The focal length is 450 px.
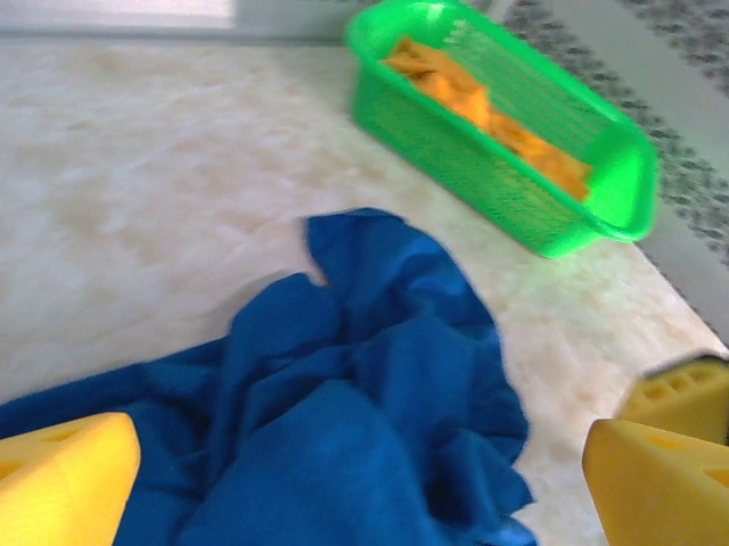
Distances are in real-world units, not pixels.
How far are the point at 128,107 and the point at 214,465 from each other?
1.134 feet

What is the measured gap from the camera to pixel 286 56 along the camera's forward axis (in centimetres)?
55.4

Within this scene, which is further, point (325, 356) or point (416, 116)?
point (416, 116)

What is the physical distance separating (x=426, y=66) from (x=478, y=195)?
0.482 ft

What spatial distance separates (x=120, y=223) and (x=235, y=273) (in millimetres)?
98

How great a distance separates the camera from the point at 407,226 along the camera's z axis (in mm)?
434

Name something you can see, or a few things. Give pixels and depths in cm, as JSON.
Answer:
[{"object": "t-shirt", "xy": [377, 432], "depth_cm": 23.2}, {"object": "basket", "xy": [616, 182], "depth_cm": 55.4}, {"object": "bench", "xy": [136, 193], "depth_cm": 37.3}]

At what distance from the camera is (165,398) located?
27.5 centimetres

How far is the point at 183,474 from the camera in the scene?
0.769 feet

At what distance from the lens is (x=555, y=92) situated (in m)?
0.589

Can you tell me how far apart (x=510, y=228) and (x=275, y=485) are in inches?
15.54

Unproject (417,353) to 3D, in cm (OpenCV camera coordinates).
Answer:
(3.8, 4.8, 28.5)

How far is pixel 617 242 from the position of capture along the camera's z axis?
0.594 m

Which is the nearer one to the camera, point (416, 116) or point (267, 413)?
point (267, 413)

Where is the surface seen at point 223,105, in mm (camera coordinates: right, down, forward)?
(-139, -180, 467)

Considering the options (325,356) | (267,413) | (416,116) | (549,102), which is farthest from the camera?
(549,102)

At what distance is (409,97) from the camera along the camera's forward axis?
0.432 metres

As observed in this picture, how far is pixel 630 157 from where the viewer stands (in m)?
0.567
